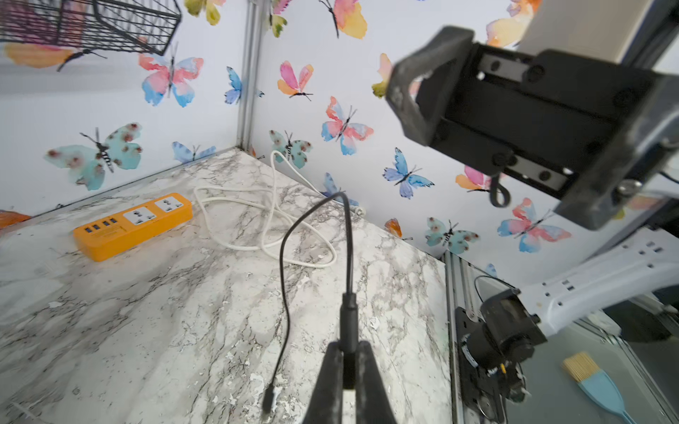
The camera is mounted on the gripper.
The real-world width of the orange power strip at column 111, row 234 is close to 0.058 metres.
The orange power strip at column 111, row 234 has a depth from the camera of 0.363 metres.
